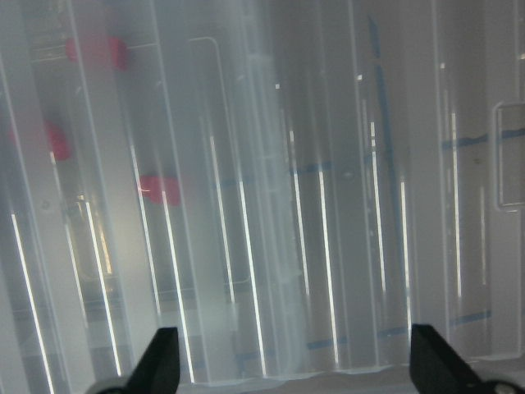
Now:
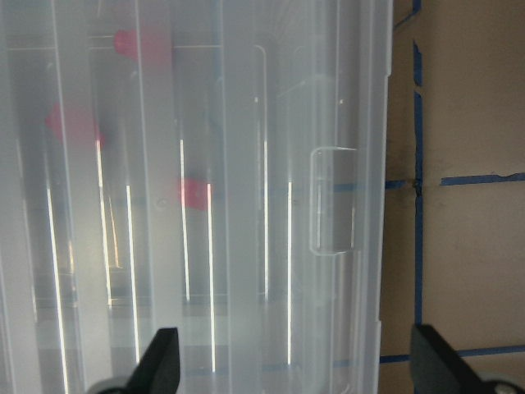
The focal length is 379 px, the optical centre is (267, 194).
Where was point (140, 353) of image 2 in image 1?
[121, 352]
